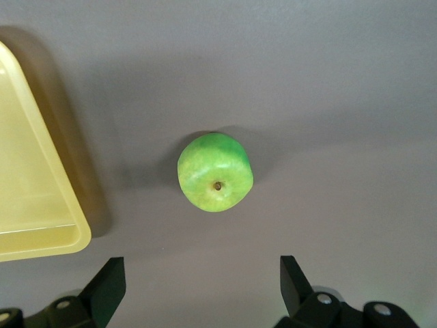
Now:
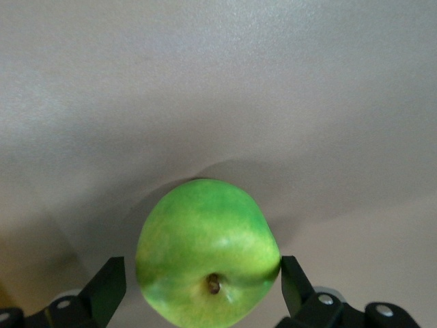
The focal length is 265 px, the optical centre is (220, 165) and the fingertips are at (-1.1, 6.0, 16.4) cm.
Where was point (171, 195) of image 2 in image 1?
[203, 138]
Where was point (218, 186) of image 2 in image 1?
[228, 138]
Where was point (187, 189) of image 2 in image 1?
[212, 136]
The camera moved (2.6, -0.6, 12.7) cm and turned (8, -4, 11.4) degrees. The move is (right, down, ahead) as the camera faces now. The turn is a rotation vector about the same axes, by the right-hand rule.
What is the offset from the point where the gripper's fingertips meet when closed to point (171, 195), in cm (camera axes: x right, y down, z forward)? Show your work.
Match in image 1: (203, 138)
Lens distortion: small
Corrected for the turn = (203, 138) rotated by (-8, 4, -11.4) degrees = (220, 177)
Parallax in x = 220 − 171 = 49 px
Pixels from centre = 220 − 220 = 0 px
Depth = (focal length × move right − pixels from centre × move ahead) ÷ parallax = (265 × 2.6 − 0 × 12.7) ÷ 49 = (689 − 0) ÷ 49 = 689 ÷ 49 = 14.1 cm
Right of the camera = (x − centre x) × depth ÷ focal length = (171 − 220) × 14.1 ÷ 265 = -2.6 cm
Down from the camera = (y − centre y) × depth ÷ focal length = (195 − 165) × 14.1 ÷ 265 = 1.6 cm
From the fingertips = (right, down, depth) − fingertips = (-2.6, 1.6, 14.1) − (-1.1, 6.0, 16.4) = (-1.5, -4.4, -2.3) cm
Between the fingers? no
